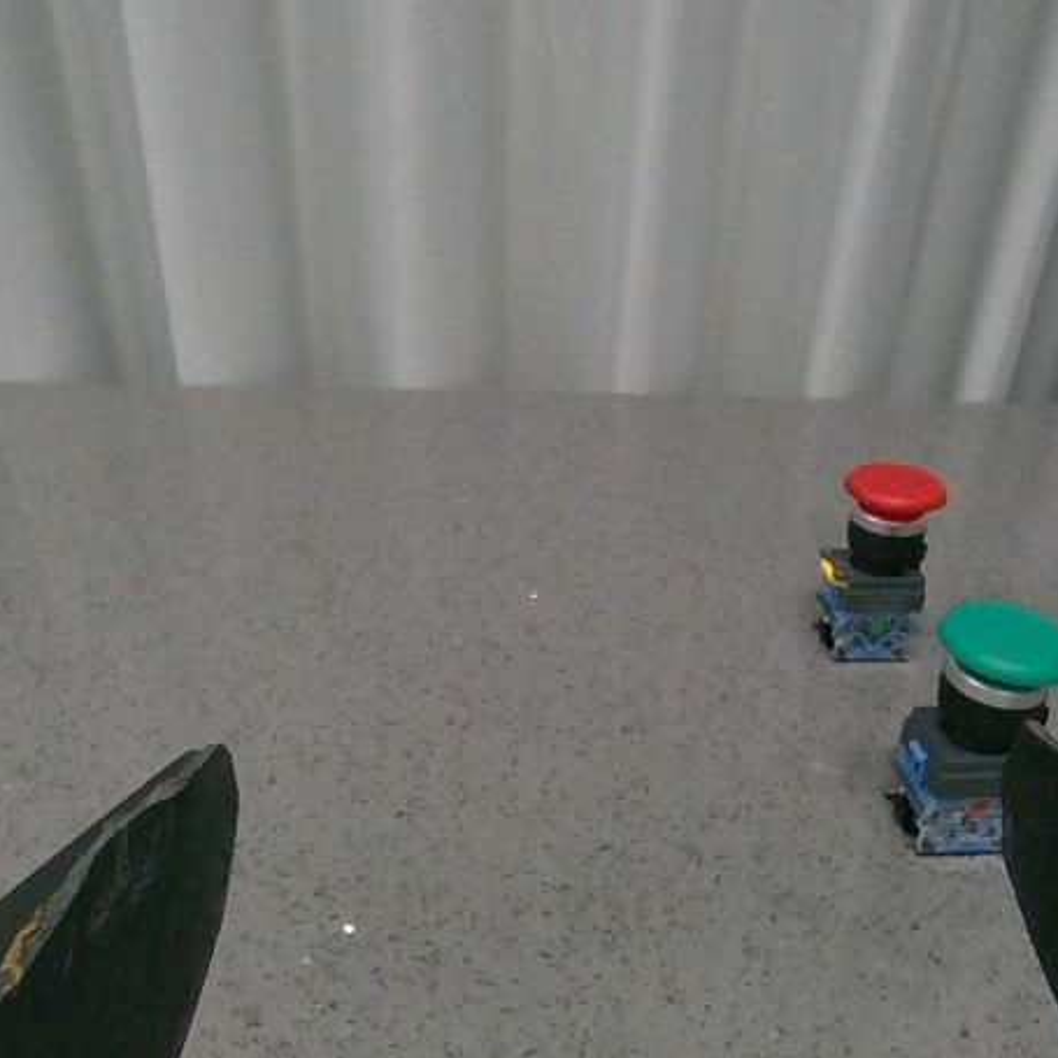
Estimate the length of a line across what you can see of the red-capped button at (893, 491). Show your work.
True size ≈ 3.8 cm
Edges: (844, 483), (947, 501)
Apparent size = √((947 − 844)² + (501 − 483)²) = 105 px
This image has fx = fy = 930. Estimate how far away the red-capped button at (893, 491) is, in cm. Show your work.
Distance = focal length × true size ÷ apparent size = 930 × 3.8 ÷ 105 = 33.7 cm
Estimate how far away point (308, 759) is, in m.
0.331
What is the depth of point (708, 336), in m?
0.677
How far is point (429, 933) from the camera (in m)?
0.265
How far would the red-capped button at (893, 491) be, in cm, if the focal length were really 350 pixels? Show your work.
Distance = focal length × true size ÷ apparent size = 350 × 3.8 ÷ 105 = 12.7 cm
